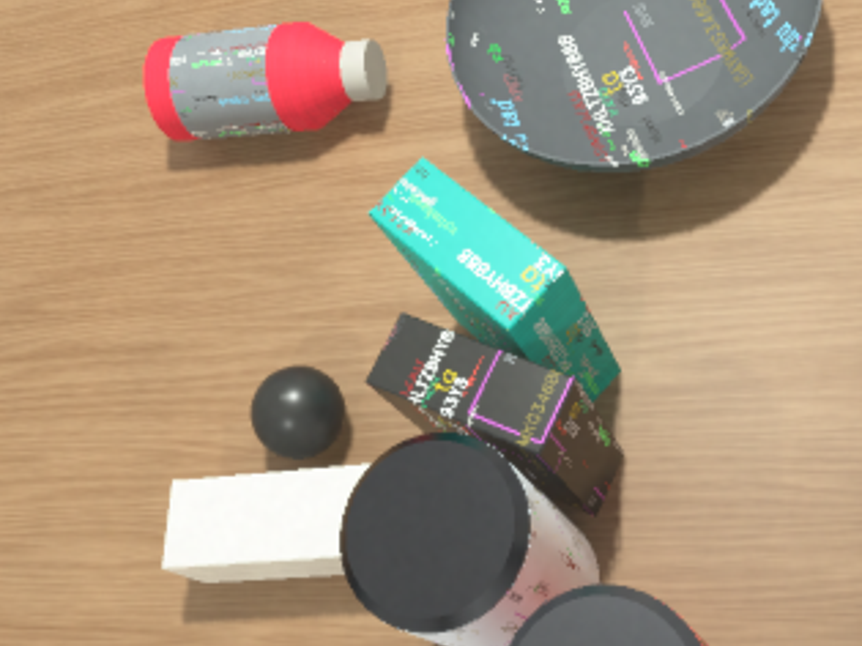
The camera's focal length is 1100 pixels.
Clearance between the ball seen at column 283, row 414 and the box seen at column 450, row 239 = 6.1 centimetres
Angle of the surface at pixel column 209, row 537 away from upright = 90 deg
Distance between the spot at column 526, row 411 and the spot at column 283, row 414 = 14.1 centimetres
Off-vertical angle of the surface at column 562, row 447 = 0 deg
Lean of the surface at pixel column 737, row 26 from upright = 63 deg
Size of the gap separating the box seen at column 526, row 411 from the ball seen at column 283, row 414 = 4.6 centimetres
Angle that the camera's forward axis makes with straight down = 30 deg
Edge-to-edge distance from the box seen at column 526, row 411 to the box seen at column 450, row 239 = 0.4 centimetres
